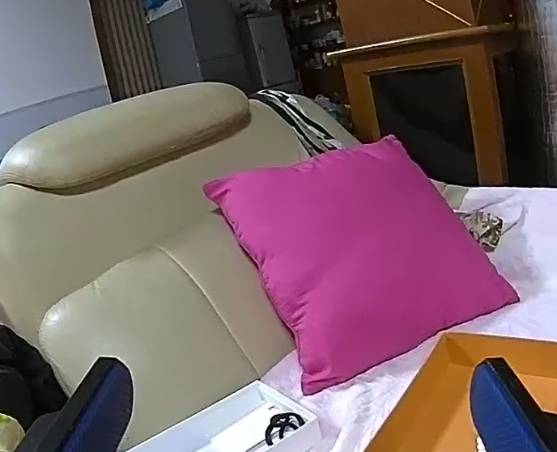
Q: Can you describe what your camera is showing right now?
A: A bright pink cushion leans against a beige sofa or padded backrest, with a white box holding a black cable and an orange tray in front of it on a pale sheet.
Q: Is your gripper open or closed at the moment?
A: Wide open
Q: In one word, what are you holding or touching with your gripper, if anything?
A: Nothing
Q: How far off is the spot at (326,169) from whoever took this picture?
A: Its depth is about 31.6 in.
